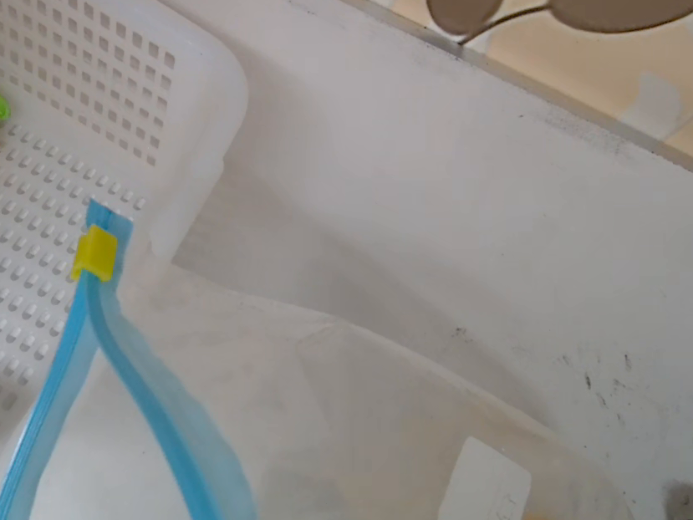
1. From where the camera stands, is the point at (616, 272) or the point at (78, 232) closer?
The point at (78, 232).
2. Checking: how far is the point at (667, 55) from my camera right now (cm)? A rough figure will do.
52 cm.
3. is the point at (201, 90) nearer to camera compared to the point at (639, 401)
Yes.
